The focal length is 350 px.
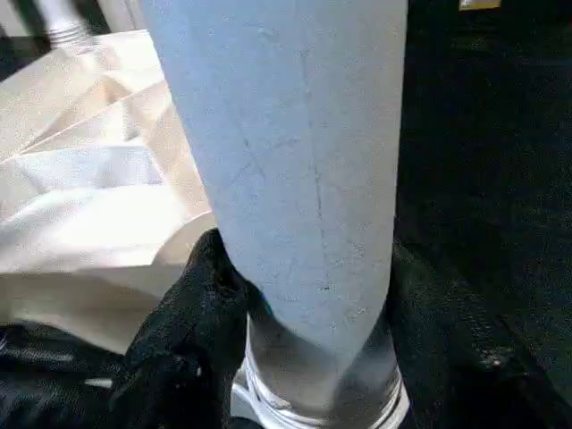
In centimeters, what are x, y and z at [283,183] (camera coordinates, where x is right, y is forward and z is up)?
(0.0, 6.1, 0.6)

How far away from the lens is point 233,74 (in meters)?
0.05

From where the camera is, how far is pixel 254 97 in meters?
0.05

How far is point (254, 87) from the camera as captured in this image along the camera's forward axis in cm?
5.3

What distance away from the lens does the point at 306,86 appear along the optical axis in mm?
52

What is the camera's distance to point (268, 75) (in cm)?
5.1

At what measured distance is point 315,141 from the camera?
0.187 ft

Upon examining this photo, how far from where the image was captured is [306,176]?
0.197 feet

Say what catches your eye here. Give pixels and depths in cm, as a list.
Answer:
- tube (286,180): 6.1 cm

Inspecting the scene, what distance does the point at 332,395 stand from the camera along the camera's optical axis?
0.293 ft

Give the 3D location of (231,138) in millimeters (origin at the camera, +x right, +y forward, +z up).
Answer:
(-9, 58, 13)
